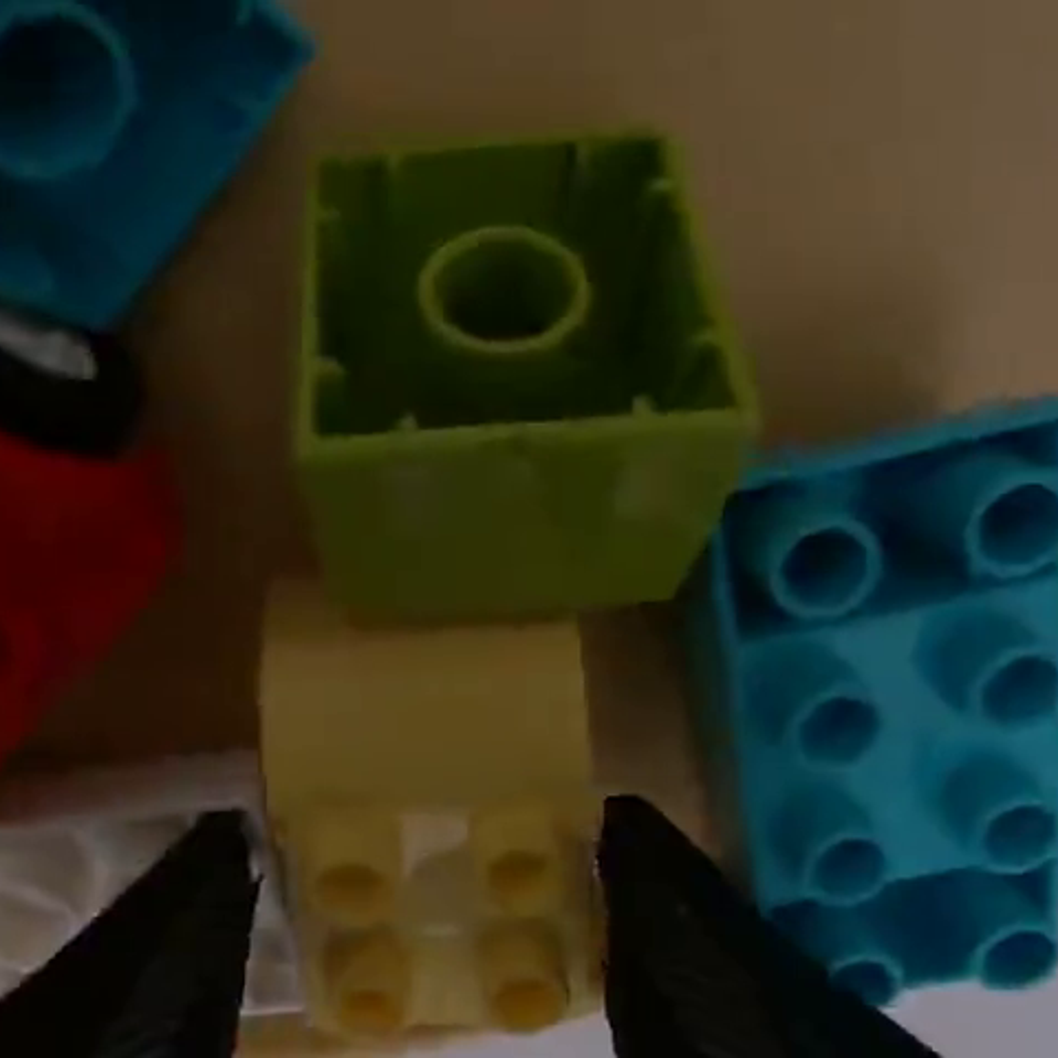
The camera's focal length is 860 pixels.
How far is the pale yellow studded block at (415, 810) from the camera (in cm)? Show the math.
Actual span ≈ 3.3 cm
Opposite edges: (267, 816), (597, 804)
Apparent span = √((597 - 267)² + (816 - 804)²) = 330 px
Distance = focal length × actual span / apparent span = 860 × 3.3 / 330 = 8.6 cm
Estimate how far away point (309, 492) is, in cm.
6.3
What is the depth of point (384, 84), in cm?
7.9
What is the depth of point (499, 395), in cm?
6.9
